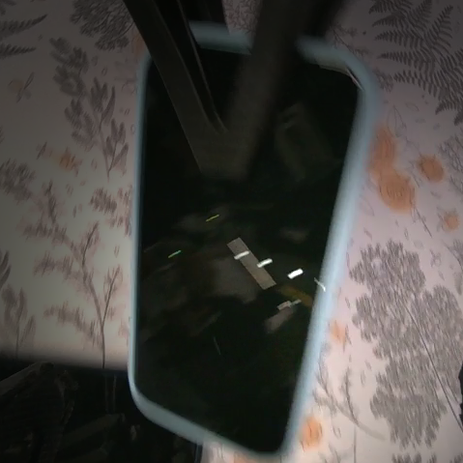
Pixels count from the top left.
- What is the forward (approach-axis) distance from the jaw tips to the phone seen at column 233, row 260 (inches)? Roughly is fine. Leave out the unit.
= 2
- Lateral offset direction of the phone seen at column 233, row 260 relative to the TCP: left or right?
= left
